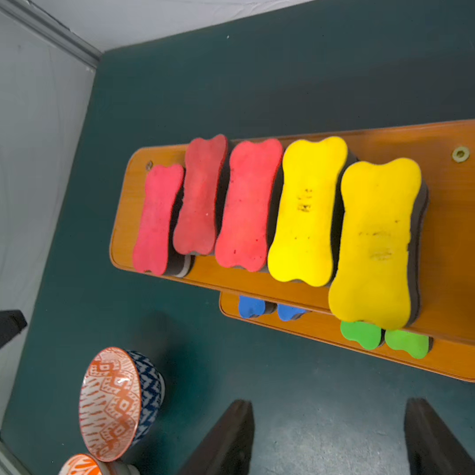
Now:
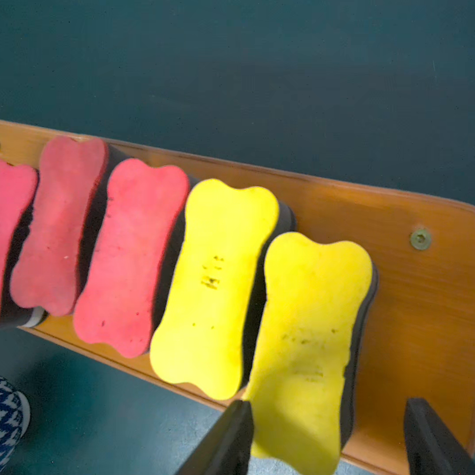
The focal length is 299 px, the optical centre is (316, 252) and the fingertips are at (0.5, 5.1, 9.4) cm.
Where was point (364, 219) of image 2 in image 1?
[413, 151]
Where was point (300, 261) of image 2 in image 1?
[366, 179]
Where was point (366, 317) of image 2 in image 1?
[423, 215]
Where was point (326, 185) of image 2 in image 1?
[381, 133]
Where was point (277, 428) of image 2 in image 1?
[360, 297]
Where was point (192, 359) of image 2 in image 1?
[297, 261]
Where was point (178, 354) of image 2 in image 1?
[287, 260]
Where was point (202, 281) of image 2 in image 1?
[298, 208]
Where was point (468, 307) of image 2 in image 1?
out of view
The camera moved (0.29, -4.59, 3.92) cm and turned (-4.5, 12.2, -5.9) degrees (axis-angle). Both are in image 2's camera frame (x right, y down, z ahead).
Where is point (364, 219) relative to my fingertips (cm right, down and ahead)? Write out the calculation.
Match in image 1: (413, 151)
Lens distortion: small
Corrected for the turn = (413, 151) rotated by (4.5, -12.2, 5.9) degrees = (359, 137)
Shift in y = 137 - 219 = -82 px
Pixels from centre = 137 - 252 = -115 px
Depth = (focal length * move down - pixels from centre * move ahead) / shift = (299 * (-4.59) - (-115) * 3.92) / (-82) = (-1372.41 - (-450.8)) / (-82) = -921.61 / (-82) = 11.2 cm
Right of the camera = (x - centre x) * depth / focal length = (364 - 316) * 11.2 / 299 = 1.8 cm
Down from the camera = (y - centre y) * depth / focal length = (219 - 252) * 11.2 / 299 = -1.2 cm
Offset = (right, down, depth) - fingertips = (1.8, -1.2, 11.2) - (0.5, 5.1, 9.4) = (1.3, -6.3, 1.8) cm
Between the fingers? no
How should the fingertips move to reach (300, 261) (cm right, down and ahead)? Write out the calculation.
Match in image 1: (366, 179)
Lens distortion: small
Corrected for the turn = (366, 179) rotated by (4.5, -12.2, 5.9) degrees = (311, 157)
Shift in y = 157 - 261 = -104 px
Pixels from centre = 157 - 252 = -95 px
Depth = (focal length * move down - pixels from centre * move ahead) / shift = (299 * (-4.59) - (-95) * 3.92) / (-104) = (-1372.41 - (-372.4)) / (-104) = -1000.01 / (-104) = 9.6 cm
Right of the camera = (x - centre x) * depth / focal length = (300 - 316) * 9.6 / 299 = -0.5 cm
Down from the camera = (y - centre y) * depth / focal length = (261 - 252) * 9.6 / 299 = 0.3 cm
Offset = (right, down, depth) - fingertips = (-0.5, 0.3, 9.6) - (0.5, 5.1, 9.4) = (-1.0, -4.8, 0.2) cm
Between the fingers? no
